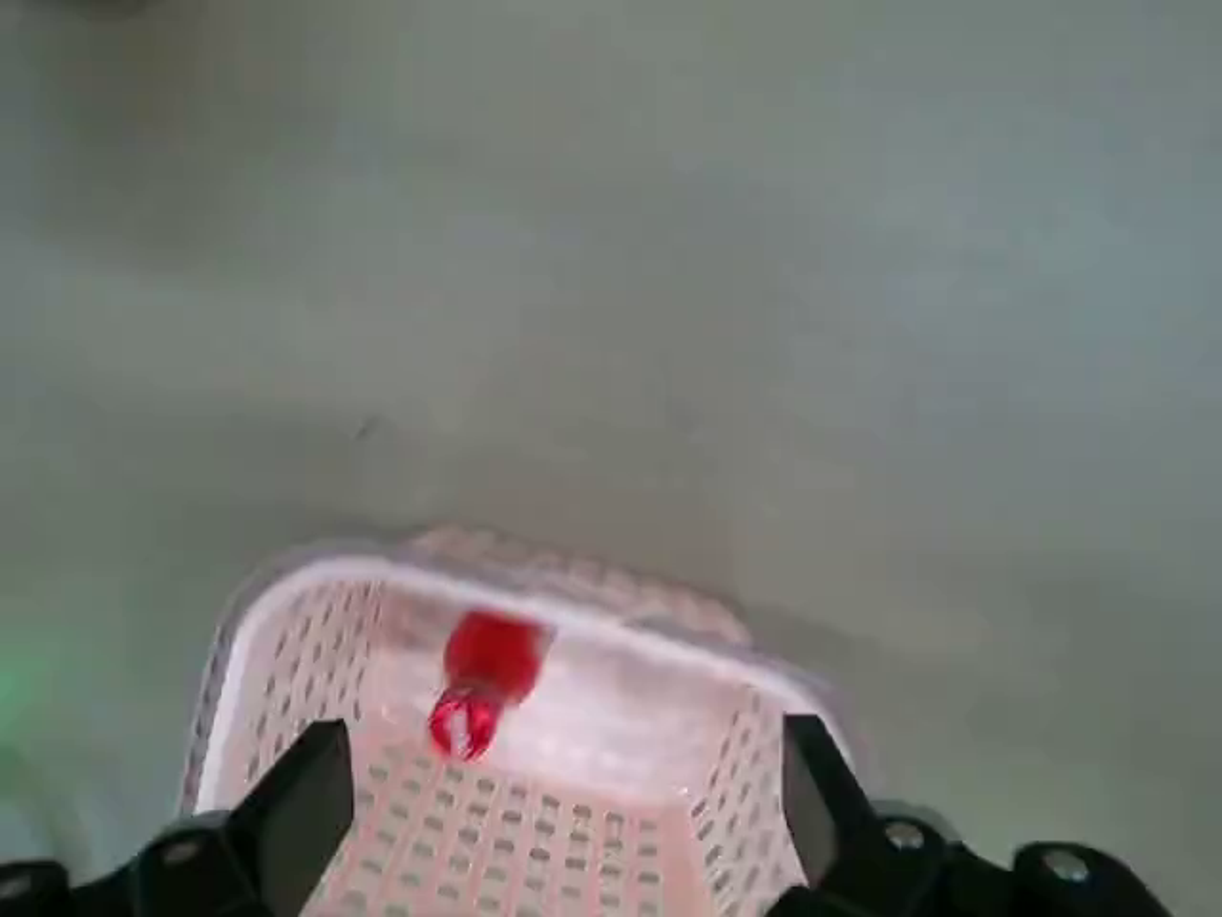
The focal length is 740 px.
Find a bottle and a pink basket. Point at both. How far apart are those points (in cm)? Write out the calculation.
Bottle: pixel (493, 650), depth ≈ 41.6 cm
Pink basket: pixel (621, 793), depth ≈ 51.2 cm
Offset in the image plane ≈ 14.5 cm
Depth offset = 51.2 − 41.6 = 9.6 cm
Distance = √(offset in the image plane² + depth offset²) = √(14.5² + 9.6²) = 17.4 cm
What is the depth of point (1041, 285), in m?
0.443
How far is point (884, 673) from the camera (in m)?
0.494
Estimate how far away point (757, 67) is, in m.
0.426
